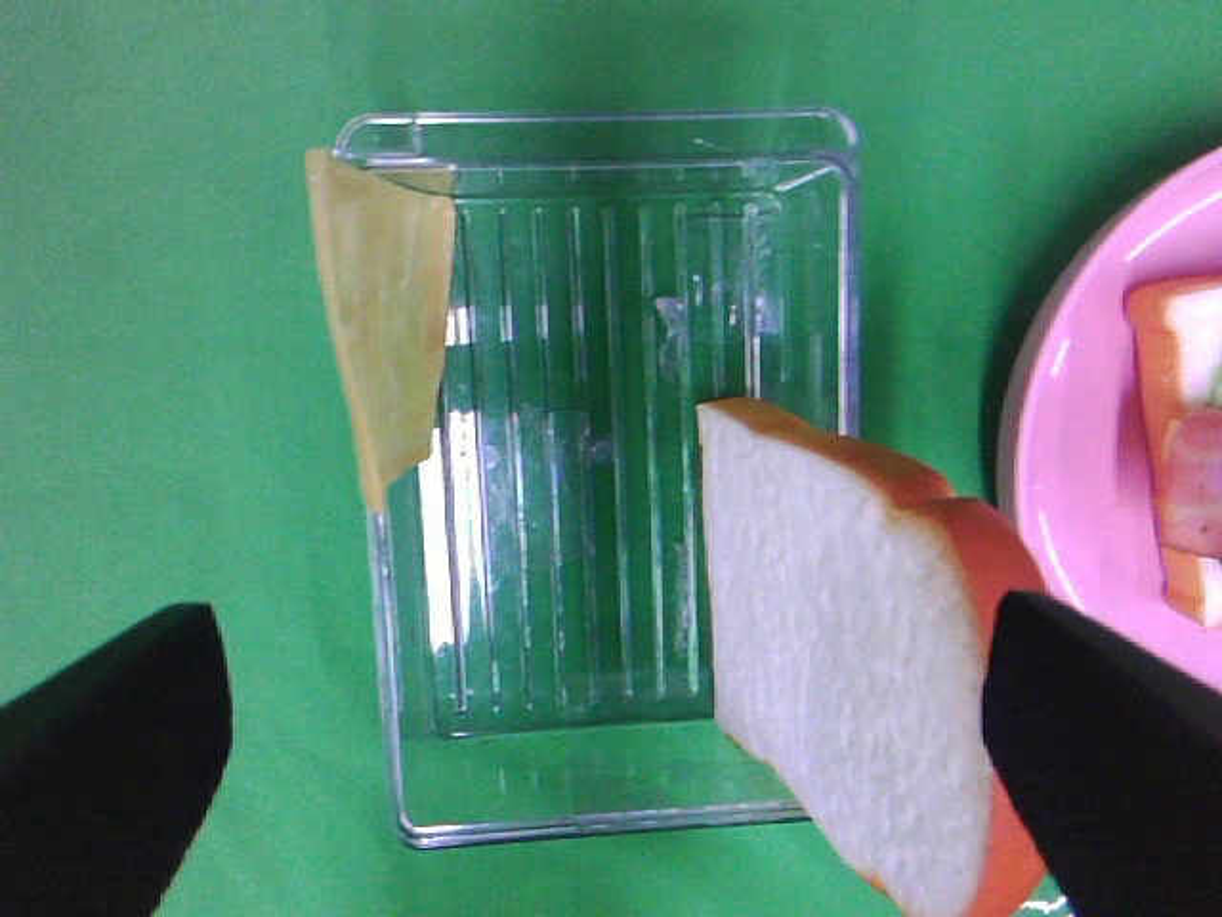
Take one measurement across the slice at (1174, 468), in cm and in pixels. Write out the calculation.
Real size ≈ 10.7 cm
Edge pixels: (1174, 281), (1174, 606)
Size in pixels = 606 − 281 = 325 px
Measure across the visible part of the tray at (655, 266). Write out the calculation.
Real size ≈ 20.3 cm
Edge pixels: (592, 115), (647, 827)
Size in pixels = √((647 − 592)² + (827 − 115)²) = 714 px
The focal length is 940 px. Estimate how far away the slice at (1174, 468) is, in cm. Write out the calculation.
Distance = focal length × real size / size in pixels = 940 × 10.7 / 325 = 30.9 cm
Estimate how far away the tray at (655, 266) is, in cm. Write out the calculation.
Distance = focal length × real size / size in pixels = 940 × 20.3 / 714 = 26.7 cm
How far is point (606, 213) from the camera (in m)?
0.29
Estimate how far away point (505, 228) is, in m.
0.29
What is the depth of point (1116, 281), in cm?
30.0
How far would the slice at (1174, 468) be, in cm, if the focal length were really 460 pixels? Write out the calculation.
Distance = focal length × real size / size in pixels = 460 × 10.7 / 325 = 15.1 cm
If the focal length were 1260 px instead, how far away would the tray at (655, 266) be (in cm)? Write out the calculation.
Distance = focal length × real size / size in pixels = 1260 × 20.3 / 714 = 35.8 cm
